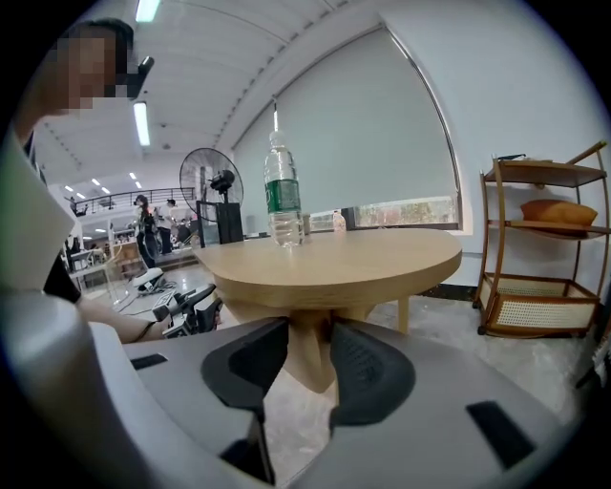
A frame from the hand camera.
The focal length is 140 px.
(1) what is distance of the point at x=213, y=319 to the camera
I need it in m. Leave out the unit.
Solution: 0.33
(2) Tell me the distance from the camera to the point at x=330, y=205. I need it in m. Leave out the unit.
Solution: 1.51
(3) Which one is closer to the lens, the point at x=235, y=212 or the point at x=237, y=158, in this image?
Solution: point at x=235, y=212
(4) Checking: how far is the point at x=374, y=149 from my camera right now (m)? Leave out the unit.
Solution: 1.09
